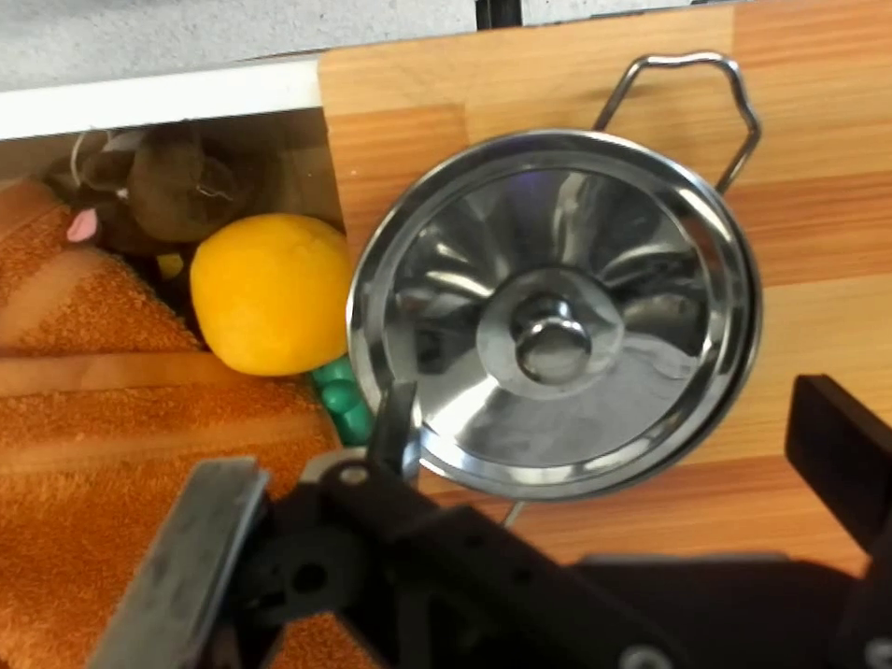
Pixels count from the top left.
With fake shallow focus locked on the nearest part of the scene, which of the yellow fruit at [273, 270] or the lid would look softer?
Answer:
The yellow fruit
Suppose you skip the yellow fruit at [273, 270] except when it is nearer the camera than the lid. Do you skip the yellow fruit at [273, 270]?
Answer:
Yes
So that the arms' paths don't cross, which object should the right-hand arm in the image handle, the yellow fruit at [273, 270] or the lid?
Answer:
The lid
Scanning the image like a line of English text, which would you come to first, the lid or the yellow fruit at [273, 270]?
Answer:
The yellow fruit
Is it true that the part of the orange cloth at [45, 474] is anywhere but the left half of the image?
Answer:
No
